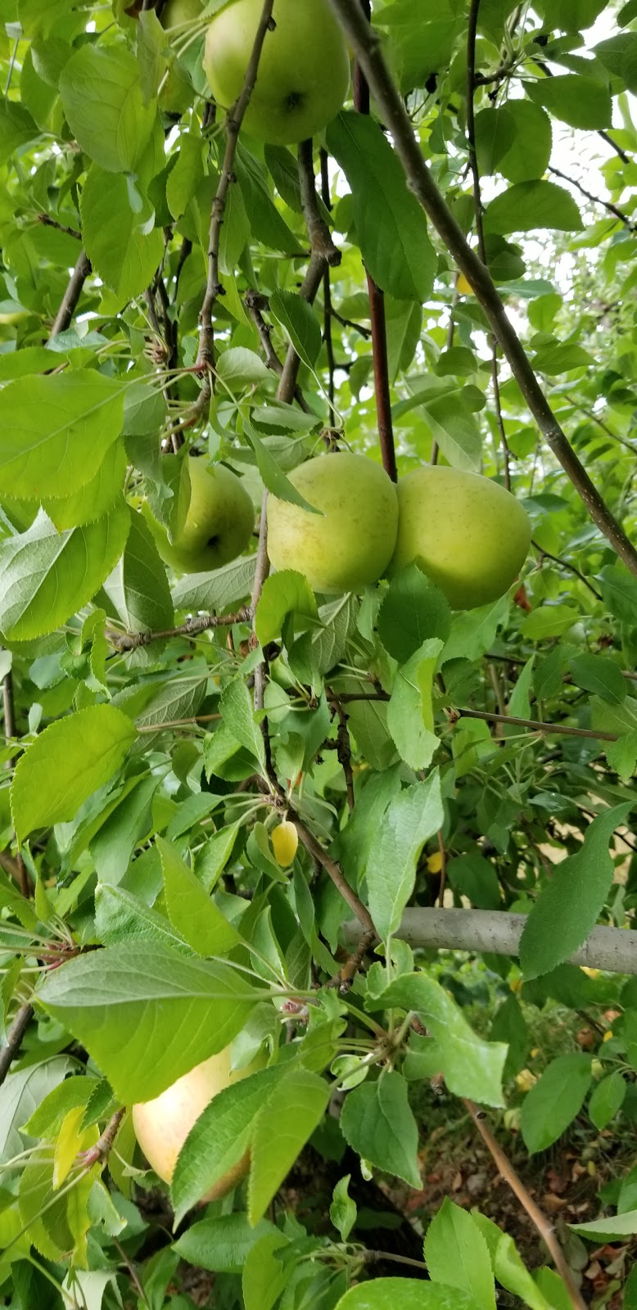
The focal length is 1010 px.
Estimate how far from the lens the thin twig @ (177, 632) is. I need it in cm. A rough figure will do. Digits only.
53
